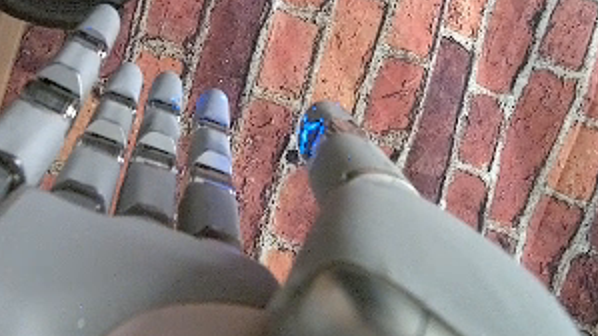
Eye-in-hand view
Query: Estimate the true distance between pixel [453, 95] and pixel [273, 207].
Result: approx. 0.25 m
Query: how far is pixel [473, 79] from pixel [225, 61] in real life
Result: approx. 0.31 m
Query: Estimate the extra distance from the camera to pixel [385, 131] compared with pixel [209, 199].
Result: approx. 0.45 m
